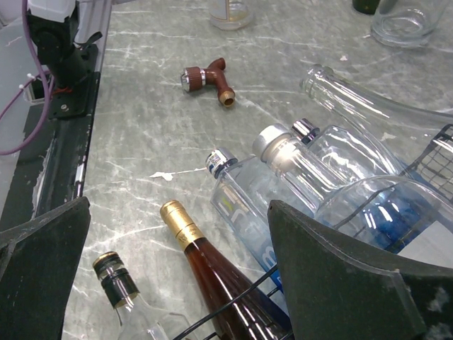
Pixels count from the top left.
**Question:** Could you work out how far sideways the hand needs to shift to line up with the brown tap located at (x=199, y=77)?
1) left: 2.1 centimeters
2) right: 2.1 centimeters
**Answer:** 2

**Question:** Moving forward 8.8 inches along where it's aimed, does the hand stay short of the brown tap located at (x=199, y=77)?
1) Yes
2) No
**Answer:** 1

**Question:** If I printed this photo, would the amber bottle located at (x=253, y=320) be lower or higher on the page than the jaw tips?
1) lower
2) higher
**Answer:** 1

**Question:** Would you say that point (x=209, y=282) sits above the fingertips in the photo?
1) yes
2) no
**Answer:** 2

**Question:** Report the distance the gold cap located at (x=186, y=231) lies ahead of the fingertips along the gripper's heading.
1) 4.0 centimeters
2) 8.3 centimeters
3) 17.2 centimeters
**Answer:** 2

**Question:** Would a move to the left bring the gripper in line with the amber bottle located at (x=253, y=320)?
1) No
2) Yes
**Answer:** 1

